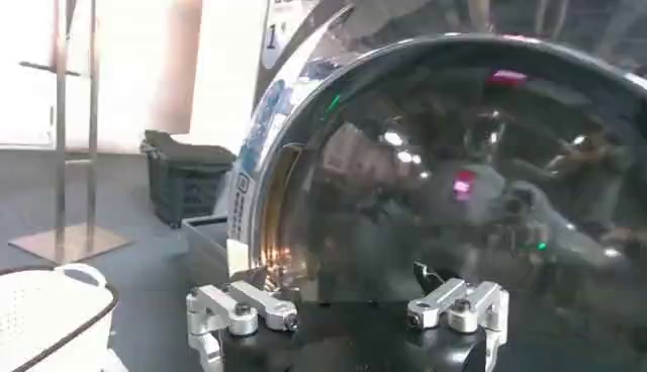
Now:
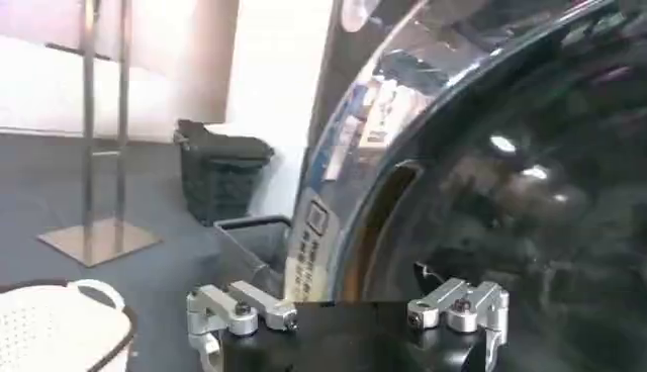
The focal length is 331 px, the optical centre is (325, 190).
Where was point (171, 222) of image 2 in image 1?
[140, 226]
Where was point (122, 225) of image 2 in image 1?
[93, 229]
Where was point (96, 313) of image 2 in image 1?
[80, 291]
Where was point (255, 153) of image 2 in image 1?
[219, 159]
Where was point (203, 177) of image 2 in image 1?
[171, 182]
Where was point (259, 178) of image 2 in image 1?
[223, 182]
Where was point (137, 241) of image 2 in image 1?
[108, 242]
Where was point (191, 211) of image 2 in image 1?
[159, 215]
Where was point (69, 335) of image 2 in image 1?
[56, 311]
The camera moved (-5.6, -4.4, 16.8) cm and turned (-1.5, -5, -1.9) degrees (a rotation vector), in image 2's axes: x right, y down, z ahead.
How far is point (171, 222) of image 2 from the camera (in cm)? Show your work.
In image 1: (140, 226)
Lens distortion: small
Without the rotation = (140, 226) rotated by (1.5, 5, 1.9) degrees = (176, 210)
Shift in y = 210 - 222 = -12 px
Pixels from centre = 210 - 190 = 20 px
Depth = (focal length · move down - pixels from centre · move ahead) / shift = (331 · (-4.4) - 20 · 16.8) / (-12) = (-1456.4 - 336) / (-12) = -1792.4 / (-12) = 149.4 cm
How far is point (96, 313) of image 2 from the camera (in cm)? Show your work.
In image 1: (80, 291)
Lens distortion: small
Without the rotation = (80, 291) rotated by (1.5, 5, 1.9) degrees = (121, 269)
Shift in y = 269 - 313 = -44 px
Pixels from centre = 269 - 190 = 79 px
Depth = (focal length · move down - pixels from centre · move ahead) / shift = (331 · (-4.4) - 79 · 16.8) / (-44) = (-1456.4 - 1327.2) / (-44) = -2783.6 / (-44) = 63.3 cm
